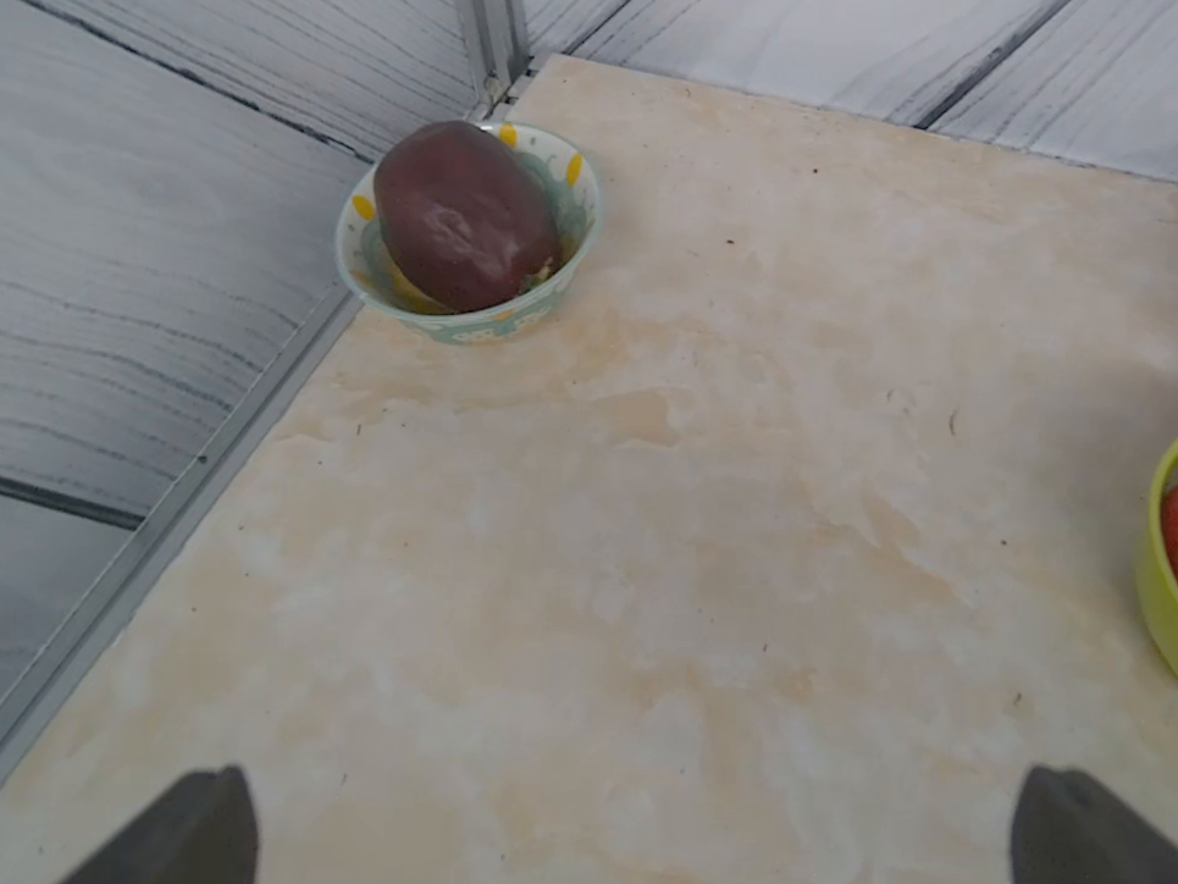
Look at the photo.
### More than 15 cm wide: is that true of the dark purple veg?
No.

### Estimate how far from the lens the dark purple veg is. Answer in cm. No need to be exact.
Depth: 34 cm.

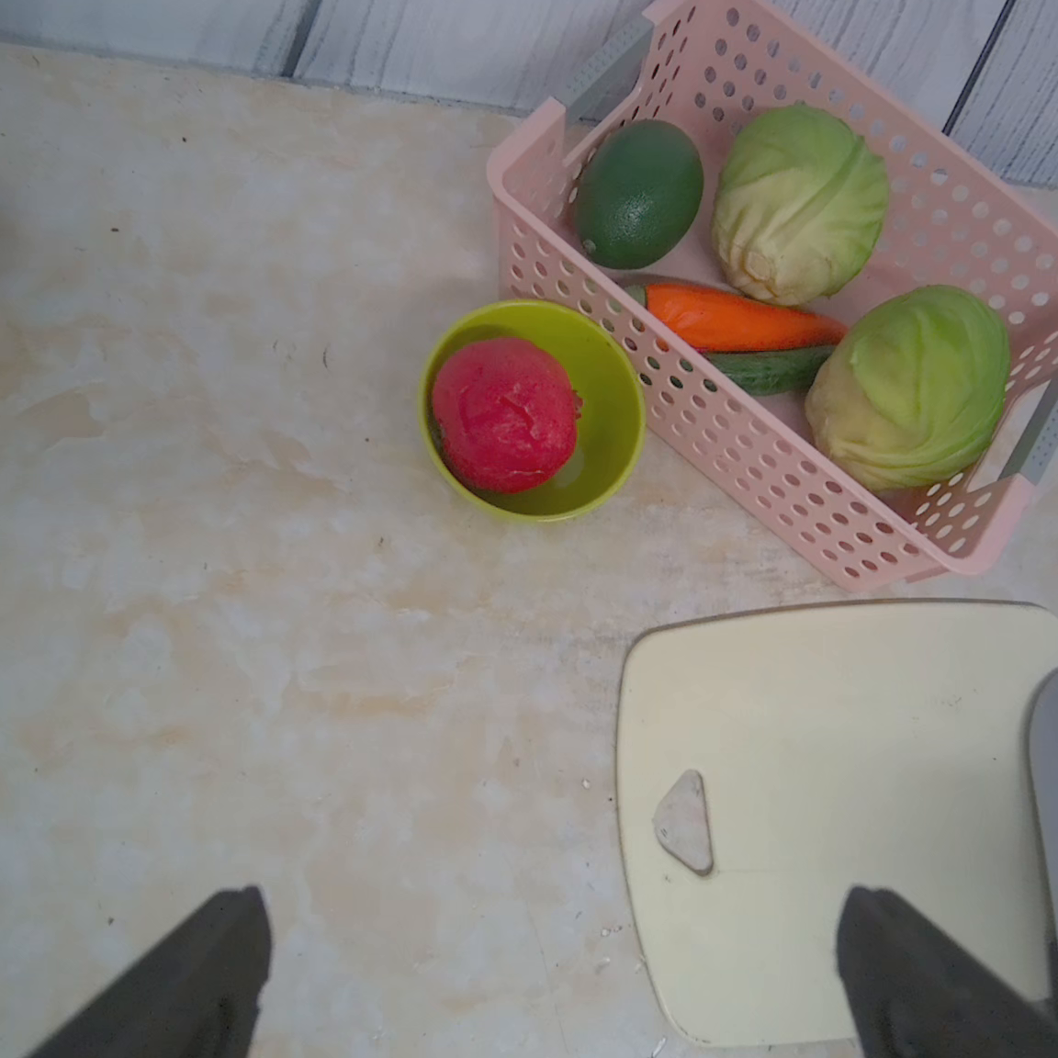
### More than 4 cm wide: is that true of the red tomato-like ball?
Yes.

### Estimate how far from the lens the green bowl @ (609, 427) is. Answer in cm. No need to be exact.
Depth: 32 cm.

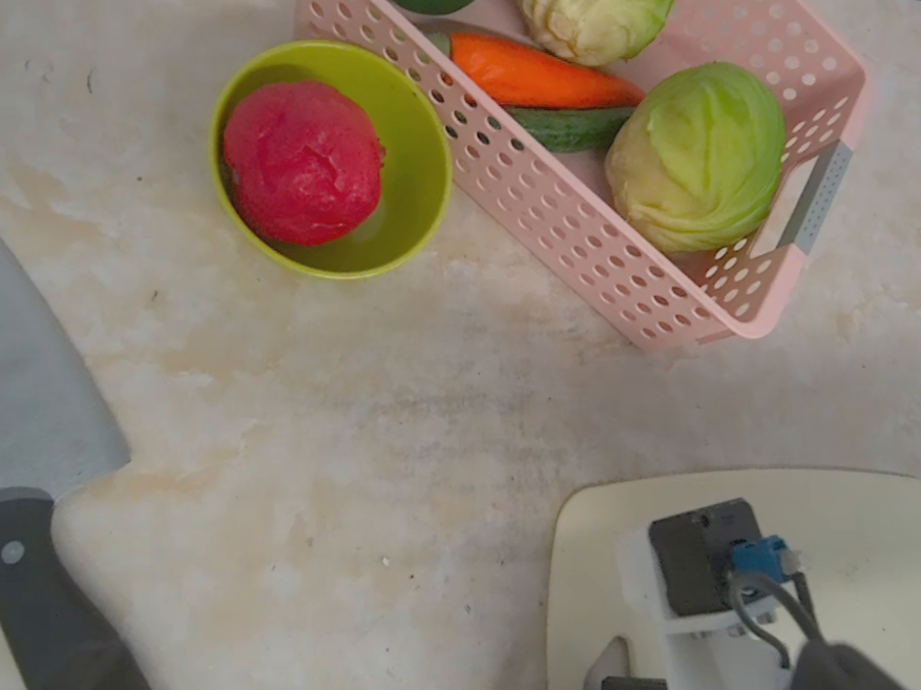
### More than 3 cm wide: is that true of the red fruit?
Yes.

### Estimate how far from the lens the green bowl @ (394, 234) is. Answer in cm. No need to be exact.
Depth: 34 cm.

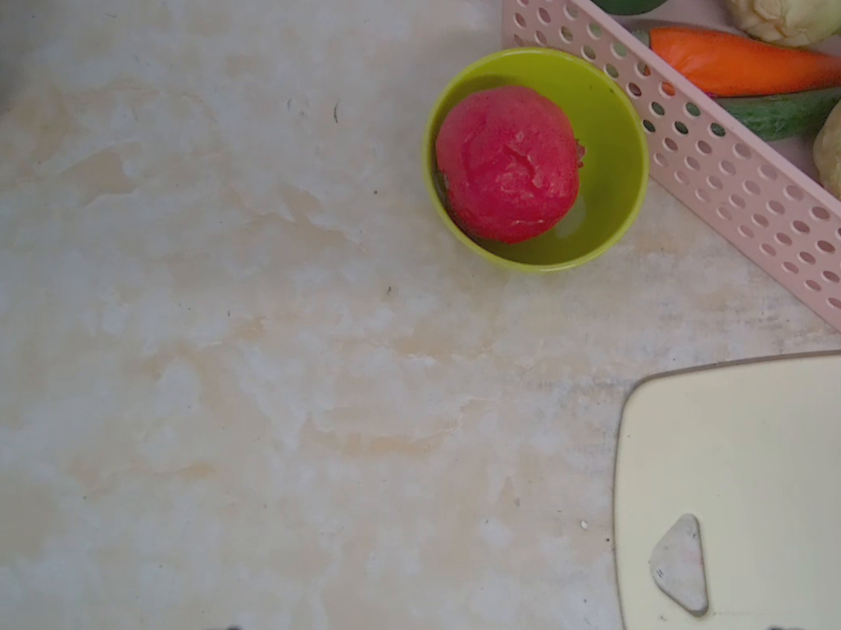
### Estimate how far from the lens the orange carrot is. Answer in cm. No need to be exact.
Depth: 30 cm.

